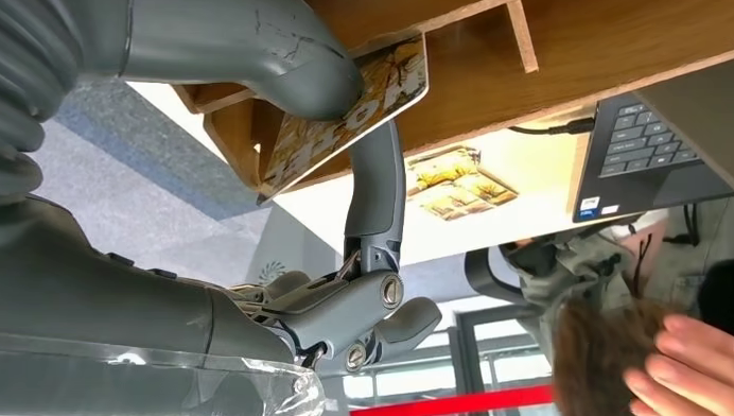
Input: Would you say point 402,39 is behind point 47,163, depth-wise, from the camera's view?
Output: Nope.
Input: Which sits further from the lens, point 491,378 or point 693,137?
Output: Point 491,378.
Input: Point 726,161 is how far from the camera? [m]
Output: 0.19 m.
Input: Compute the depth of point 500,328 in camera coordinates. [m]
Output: 3.48 m.
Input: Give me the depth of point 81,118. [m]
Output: 1.38 m.
